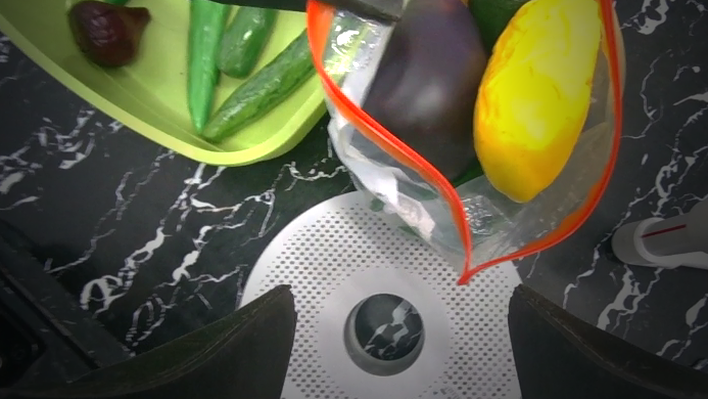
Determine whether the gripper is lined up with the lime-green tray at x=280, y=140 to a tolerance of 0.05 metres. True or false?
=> false
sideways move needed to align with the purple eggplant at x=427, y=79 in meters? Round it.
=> right by 0.02 metres
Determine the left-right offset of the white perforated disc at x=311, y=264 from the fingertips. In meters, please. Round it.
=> left by 0.06 metres
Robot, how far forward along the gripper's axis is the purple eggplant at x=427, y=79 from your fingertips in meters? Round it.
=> roughly 0.09 metres
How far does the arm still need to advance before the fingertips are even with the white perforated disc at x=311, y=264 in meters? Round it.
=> roughly 0.10 metres
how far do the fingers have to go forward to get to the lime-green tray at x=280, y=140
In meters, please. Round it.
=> roughly 0.16 metres
